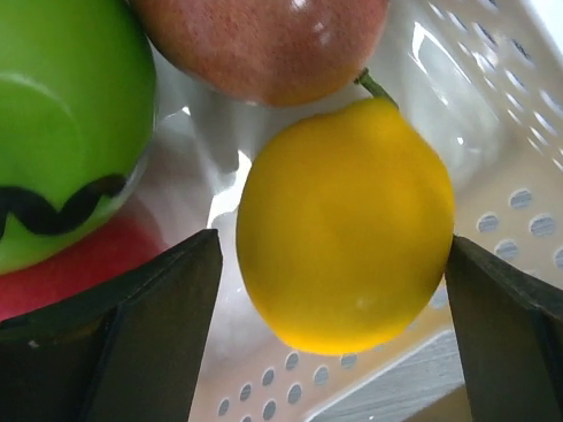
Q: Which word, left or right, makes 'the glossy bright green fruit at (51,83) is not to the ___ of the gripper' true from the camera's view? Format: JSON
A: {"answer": "right"}
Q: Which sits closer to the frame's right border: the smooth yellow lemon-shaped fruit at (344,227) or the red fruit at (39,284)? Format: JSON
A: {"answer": "the smooth yellow lemon-shaped fruit"}
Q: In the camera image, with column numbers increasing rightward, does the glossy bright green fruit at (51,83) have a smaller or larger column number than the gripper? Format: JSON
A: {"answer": "smaller"}
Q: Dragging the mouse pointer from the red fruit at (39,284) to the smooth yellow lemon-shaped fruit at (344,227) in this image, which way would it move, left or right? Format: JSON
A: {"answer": "right"}
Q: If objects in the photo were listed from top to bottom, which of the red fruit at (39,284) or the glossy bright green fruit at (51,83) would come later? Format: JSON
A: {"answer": "the red fruit"}
